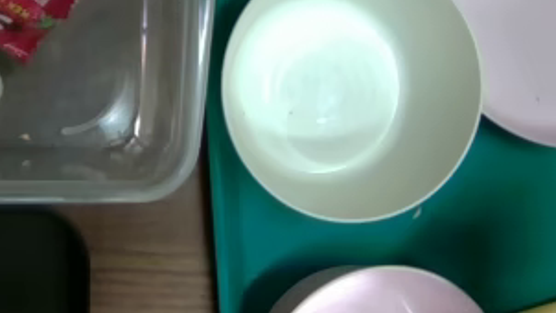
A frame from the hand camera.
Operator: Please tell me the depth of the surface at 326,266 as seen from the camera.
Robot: The camera is 32.2 cm from the surface at 326,266.
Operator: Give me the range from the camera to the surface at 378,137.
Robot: About 32.1 cm.
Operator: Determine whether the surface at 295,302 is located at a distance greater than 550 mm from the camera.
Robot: No.
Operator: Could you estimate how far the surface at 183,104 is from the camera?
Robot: Close to 20.1 cm.
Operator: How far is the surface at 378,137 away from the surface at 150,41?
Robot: Roughly 12.6 cm.
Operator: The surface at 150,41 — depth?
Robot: About 28.6 cm from the camera.
